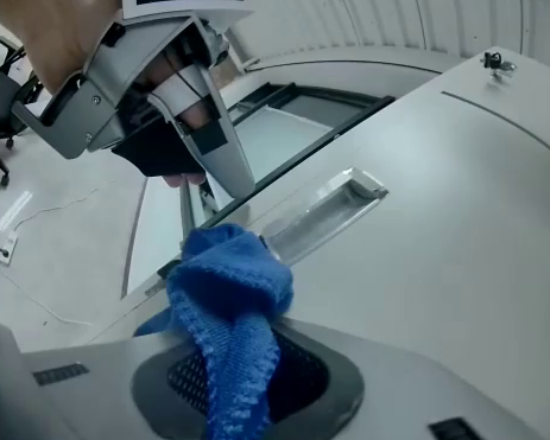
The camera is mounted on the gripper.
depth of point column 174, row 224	1.53 m
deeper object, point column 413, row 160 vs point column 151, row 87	point column 413, row 160
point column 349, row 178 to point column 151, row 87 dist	0.15 m
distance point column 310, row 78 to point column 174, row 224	2.49 m
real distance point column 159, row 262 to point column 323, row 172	1.47 m
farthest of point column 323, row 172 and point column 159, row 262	point column 159, row 262
